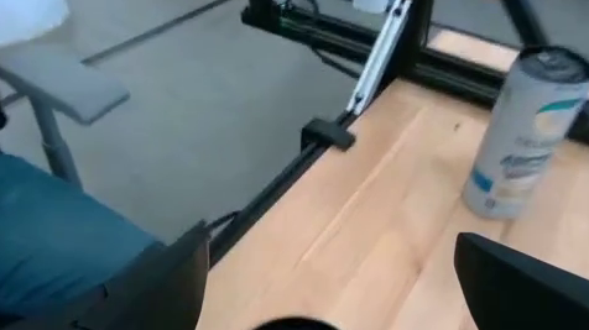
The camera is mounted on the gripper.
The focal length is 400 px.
> Compute the real length of the can. (Unit: metres) Digits only.
0.158
> Quick check: the can wider than 0.1 m? (Y/N)
N.
> Give the depth of the can relative to the camera. (Unit: metres) Digits only.
0.283
